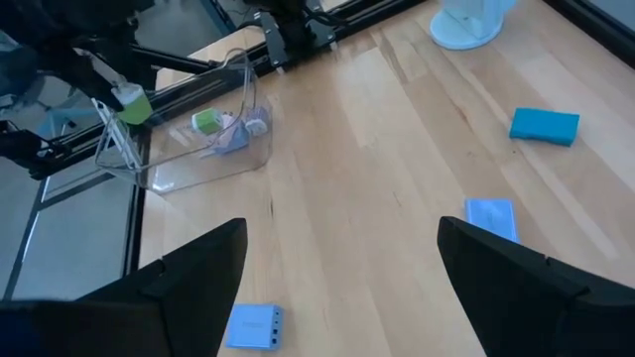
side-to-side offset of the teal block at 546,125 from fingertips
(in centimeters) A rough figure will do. Right by 25 cm.
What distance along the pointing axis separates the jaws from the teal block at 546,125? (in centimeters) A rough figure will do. ~27 cm.
